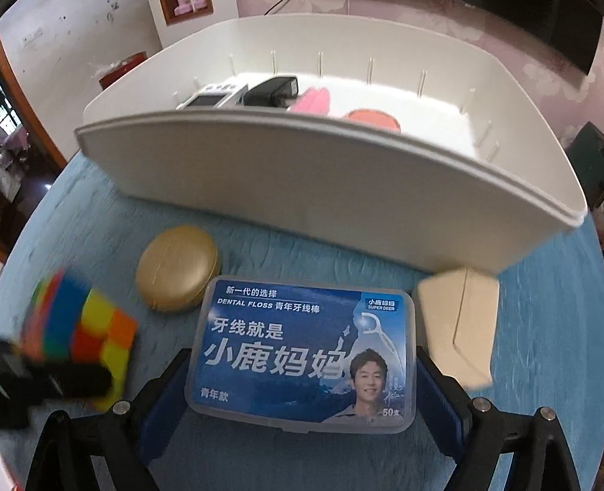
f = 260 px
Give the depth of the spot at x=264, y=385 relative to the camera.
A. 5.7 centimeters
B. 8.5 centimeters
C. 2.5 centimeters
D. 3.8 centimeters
B.
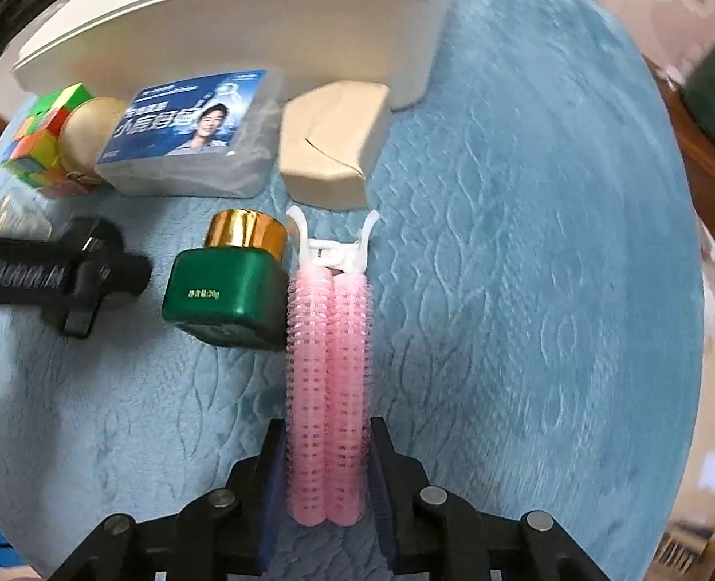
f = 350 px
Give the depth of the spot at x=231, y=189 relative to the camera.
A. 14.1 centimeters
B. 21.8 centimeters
A.
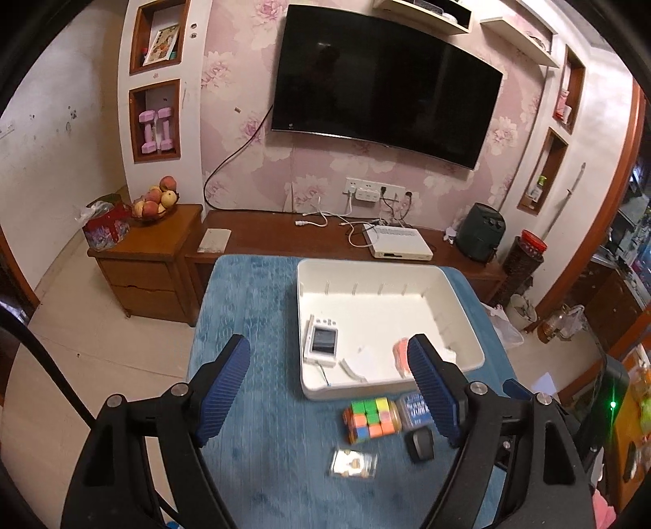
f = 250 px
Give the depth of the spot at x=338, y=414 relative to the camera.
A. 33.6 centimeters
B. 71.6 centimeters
A.
